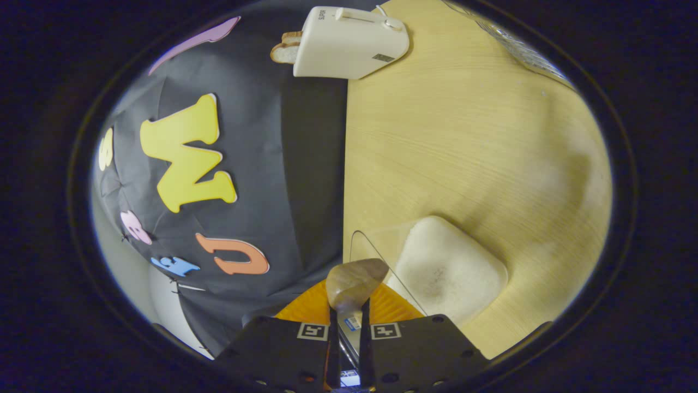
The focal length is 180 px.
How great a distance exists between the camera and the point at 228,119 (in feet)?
1.025

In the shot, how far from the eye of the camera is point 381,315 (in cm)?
7.6

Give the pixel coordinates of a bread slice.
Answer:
(283, 50)

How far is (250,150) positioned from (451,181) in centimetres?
45.8

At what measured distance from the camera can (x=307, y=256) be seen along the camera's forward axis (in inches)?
31.37

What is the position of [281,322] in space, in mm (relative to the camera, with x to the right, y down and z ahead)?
(-29, 56, 63)

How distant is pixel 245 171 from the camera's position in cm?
43.6

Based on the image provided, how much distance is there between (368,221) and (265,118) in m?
0.412

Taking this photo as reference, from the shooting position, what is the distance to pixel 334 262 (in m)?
0.905

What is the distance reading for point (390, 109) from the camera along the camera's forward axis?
0.924 ft

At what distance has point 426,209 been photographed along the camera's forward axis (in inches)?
10.78

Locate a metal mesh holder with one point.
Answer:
(523, 52)

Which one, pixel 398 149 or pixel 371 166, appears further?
pixel 371 166

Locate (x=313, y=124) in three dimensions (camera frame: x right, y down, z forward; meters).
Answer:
(-0.081, -0.265, 0.419)

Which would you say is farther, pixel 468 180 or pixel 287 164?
pixel 287 164

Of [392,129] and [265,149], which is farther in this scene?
[265,149]

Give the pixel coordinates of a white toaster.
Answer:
[351, 40]

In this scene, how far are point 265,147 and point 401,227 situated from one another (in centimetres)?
39.9

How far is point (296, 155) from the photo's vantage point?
0.461 metres

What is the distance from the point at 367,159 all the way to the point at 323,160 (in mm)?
156
